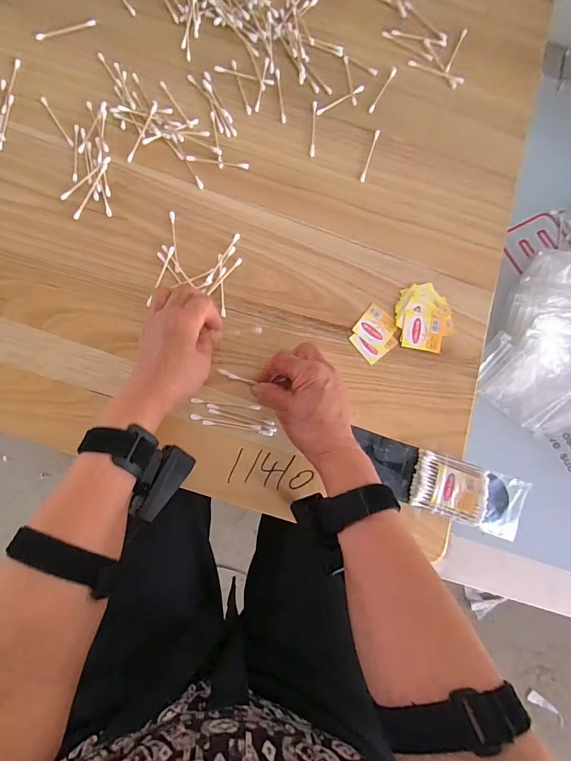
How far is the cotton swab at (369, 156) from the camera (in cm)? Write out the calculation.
Opposite edges: (378, 129), (361, 183)
Physical size ≈ 6.8 cm
Size in pixels = √((378 - 361)² + (183 - 129)²) = 57 px
Focal length ≈ 380 px
Distance = focal length × physical size / size in pixels = 380 × 6.8 / 57 = 45.3 cm
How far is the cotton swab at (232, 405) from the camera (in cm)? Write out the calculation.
Opposite edges: (191, 400), (261, 407)
Physical size ≈ 7.3 cm
Size in pixels = √((261 - 191)² + (407 - 400)²) = 70 px
Distance = focal length × physical size / size in pixels = 380 × 7.3 / 70 = 39.6 cm
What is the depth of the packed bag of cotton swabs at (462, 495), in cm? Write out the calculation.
Opposite edges: (412, 477), (521, 513)
Physical size ≈ 12.1 cm
Size in pixels = √((521 - 412)² + (513 - 477)²) = 115 px
Distance = focal length × physical size / size in pixels = 380 × 12.1 / 115 = 40.0 cm
